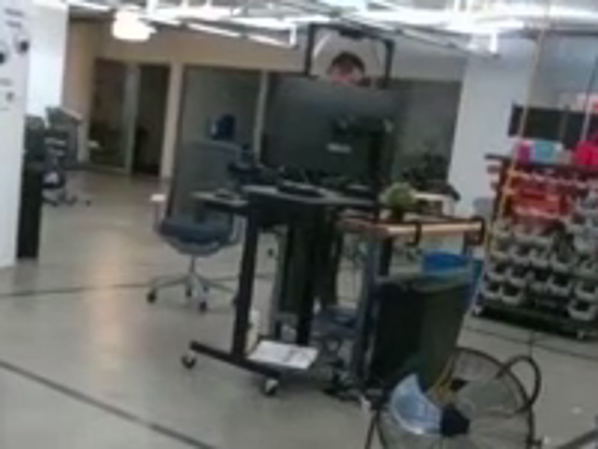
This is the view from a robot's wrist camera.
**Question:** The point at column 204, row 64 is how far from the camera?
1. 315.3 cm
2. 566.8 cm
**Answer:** 2

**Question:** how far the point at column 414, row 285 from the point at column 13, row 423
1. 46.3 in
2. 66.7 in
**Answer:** 2

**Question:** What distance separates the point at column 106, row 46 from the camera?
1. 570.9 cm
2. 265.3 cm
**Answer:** 1

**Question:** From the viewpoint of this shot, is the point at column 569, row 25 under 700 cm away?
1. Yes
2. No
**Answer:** 1

